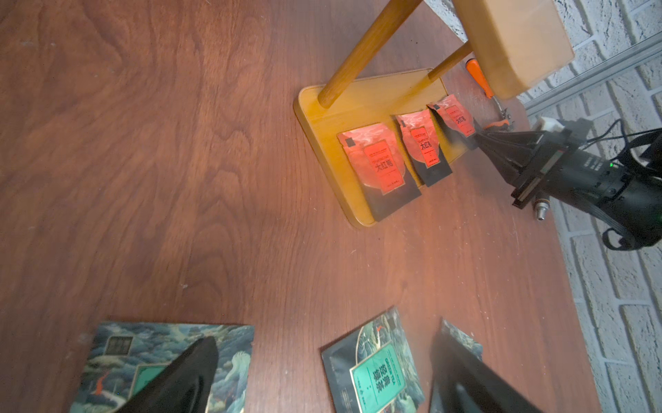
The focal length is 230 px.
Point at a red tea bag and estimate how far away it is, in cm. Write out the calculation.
Position in the image: (369, 142)
Opposite edges: (362, 127), (398, 207)
Apparent size = sqrt((398 - 362)**2 + (207 - 127)**2) = 88 px
Physical size ~ 8.8 cm
Distance from the camera = focal length * physical size / apparent size = 230 * 8.8 / 88 = 23.0 cm
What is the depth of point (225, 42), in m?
0.20
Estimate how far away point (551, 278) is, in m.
0.47
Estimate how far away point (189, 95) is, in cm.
17.0
